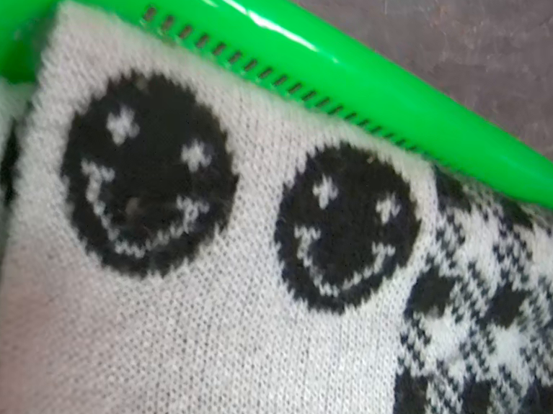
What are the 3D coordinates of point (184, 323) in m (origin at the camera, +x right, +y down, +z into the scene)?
(-0.031, 0.037, 0.162)

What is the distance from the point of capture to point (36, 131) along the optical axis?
137 millimetres

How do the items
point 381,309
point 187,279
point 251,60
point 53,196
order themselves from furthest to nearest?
1. point 381,309
2. point 251,60
3. point 187,279
4. point 53,196

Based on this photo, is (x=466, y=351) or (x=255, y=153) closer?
(x=255, y=153)

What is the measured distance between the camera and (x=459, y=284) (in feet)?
0.77

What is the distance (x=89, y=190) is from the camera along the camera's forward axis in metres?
0.15

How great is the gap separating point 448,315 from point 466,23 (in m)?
0.28

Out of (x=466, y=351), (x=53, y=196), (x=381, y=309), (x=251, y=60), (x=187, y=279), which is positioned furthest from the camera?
(x=466, y=351)

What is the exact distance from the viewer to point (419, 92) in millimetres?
227

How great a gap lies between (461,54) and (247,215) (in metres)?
0.31

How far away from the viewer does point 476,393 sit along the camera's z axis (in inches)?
9.51

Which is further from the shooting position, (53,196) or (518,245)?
(518,245)

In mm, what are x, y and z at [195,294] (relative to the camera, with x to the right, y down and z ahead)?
(-28, 29, 166)

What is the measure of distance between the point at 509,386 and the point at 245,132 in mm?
169

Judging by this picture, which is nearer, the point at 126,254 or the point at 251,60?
the point at 126,254

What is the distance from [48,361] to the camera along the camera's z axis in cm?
13.2

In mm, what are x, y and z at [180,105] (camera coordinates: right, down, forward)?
(-33, -32, 164)

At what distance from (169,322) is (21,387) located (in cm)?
5.2

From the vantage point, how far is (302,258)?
0.19 metres

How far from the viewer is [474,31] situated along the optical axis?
44.4cm

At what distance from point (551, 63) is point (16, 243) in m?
0.49

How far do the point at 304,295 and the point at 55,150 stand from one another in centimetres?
10.4

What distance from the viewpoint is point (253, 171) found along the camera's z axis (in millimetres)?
179
